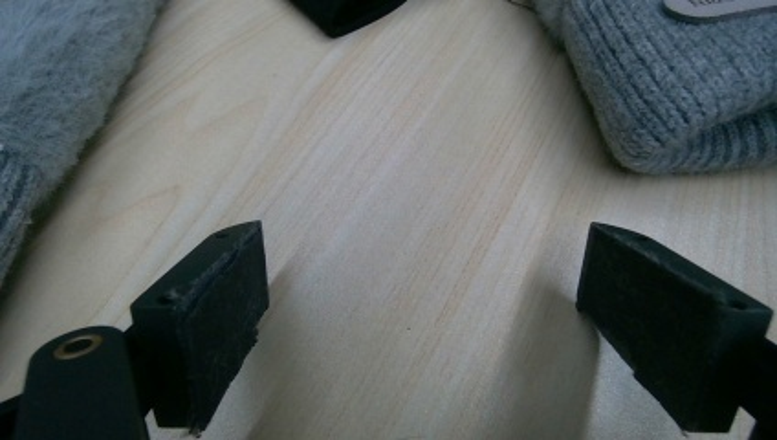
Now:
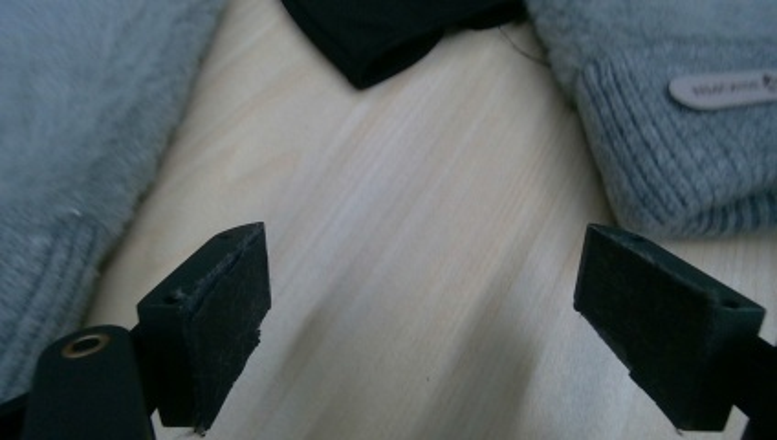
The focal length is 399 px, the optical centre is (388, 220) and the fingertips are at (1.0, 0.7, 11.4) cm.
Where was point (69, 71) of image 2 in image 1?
out of view
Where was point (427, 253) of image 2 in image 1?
[407, 197]
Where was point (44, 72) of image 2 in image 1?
out of view
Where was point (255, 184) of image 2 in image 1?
[218, 131]
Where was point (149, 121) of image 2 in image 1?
[93, 58]
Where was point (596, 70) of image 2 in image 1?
out of view
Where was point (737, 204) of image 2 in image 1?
[740, 127]
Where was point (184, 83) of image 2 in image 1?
[135, 23]
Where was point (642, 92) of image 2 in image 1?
[634, 10]
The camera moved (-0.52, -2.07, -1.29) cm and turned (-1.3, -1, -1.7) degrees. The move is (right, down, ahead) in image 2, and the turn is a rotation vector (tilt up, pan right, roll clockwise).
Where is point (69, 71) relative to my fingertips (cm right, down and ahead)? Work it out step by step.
Same point in image 1: out of view, so can't triangulate
Estimated depth ≈ 12.1 cm
Right of the camera ≈ -9.8 cm
Down from the camera ≈ -4.6 cm
From the fingertips = (right, down, depth) - fingertips = (-9.8, -4.6, 12.1) - (1.0, 0.7, 11.4) = (-10.8, -5.3, 0.7) cm
If I closed now, would that point be between the fingertips? no
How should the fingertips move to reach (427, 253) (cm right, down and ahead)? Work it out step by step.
Same point in image 1: (407, 197)
Lens distortion: small
Without the rotation = (407, 197) rotated by (1.3, 1, 1.7) degrees = (415, 189)
Parallax in y = 189 - 253 = -64 px
Pixels from centre = 189 - 220 = -31 px
Depth = (focal length * move down - pixels from centre * move ahead) / parallax = (399 * (-2.07) - (-31) * (-1.29)) / (-64) = (-825.93 - 39.99) / (-64) = -865.92 / (-64) = 13.5 cm
Right of the camera = (x - centre x) * depth / focal length = (427 - 388) * 13.5 / 399 = 1.3 cm
Down from the camera = (y - centre y) * depth / focal length = (253 - 220) * 13.5 / 399 = 1.1 cm
From the fingertips = (right, down, depth) - fingertips = (1.3, 1.1, 13.5) - (1.0, 0.7, 11.4) = (0.3, 0.4, 2.1) cm
If I closed now, would that point be between the fingertips? no
